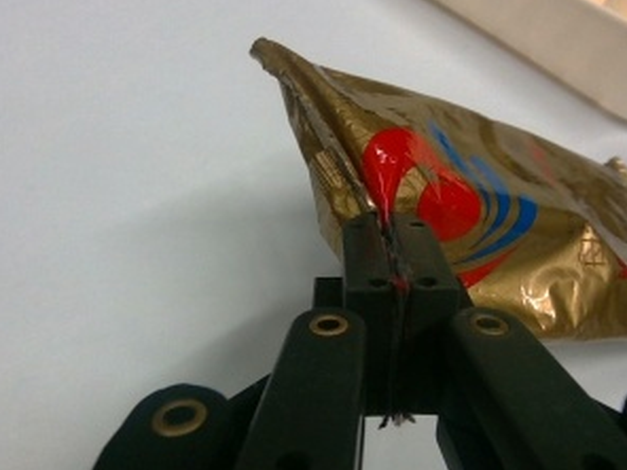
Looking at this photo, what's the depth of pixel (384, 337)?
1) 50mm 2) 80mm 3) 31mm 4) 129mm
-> 2
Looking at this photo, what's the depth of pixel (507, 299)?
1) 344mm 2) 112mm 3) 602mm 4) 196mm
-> 2
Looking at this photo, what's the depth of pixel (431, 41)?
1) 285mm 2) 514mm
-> 1
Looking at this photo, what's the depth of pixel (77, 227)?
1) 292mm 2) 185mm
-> 2
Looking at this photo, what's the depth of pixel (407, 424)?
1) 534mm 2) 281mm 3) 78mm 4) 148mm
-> 4
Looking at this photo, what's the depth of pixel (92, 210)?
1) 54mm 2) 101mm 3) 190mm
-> 3
